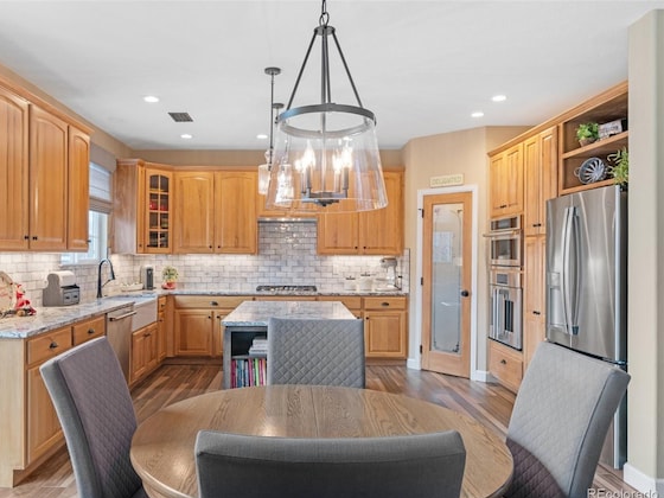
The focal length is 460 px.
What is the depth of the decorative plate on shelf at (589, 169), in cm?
342.8
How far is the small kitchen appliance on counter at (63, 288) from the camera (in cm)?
370.9
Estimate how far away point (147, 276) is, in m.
5.711
